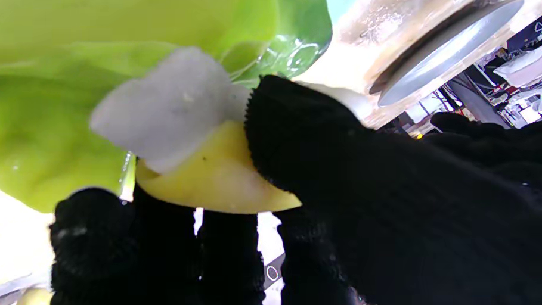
- What depth would a depth sensor at the camera report for the surface at (449, 52) in centimeters? Just the number.
= 41.8
- What depth would a depth sensor at the camera report for the surface at (28, 31) in centimeters? Just the number.
= 8.2
- What depth would a depth sensor at the camera report for the surface at (280, 112) in centimeters? Just the number.
= 6.9
- What depth would a depth sensor at the camera report for the surface at (40, 47) in centimeters? Just the number.
= 8.5
- What depth would a depth sensor at the camera report for the surface at (383, 190) in centimeters? Just the number.
= 5.2
- What depth would a depth sensor at the camera report for the surface at (496, 4) in centimeters? Just the number.
= 35.8
- Say the depth of the surface at (488, 1). (Unit: centimeters) Just the number.
= 37.2
- Report the point-to-point distance between the surface at (383, 190) and the surface at (496, 4). (Unit: centimeters) Just the number.
= 40.8
